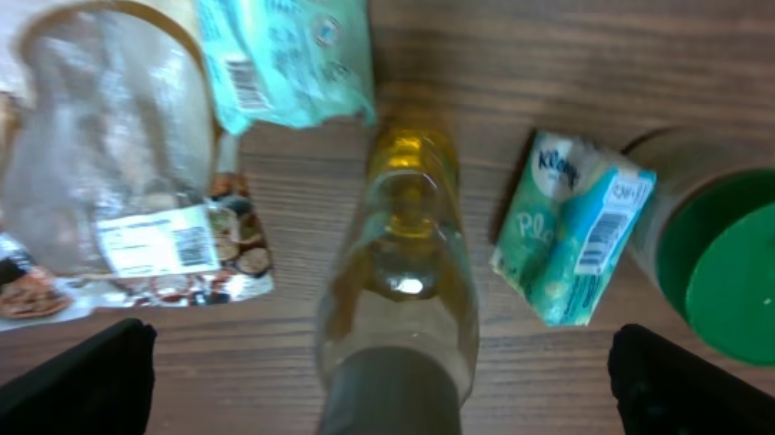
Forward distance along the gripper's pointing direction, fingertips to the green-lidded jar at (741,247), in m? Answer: 0.054 metres.
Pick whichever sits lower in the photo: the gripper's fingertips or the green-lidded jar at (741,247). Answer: The gripper's fingertips.
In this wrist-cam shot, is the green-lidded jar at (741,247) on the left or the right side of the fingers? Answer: Right.
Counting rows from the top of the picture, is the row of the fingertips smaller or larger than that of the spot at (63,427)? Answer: Smaller.
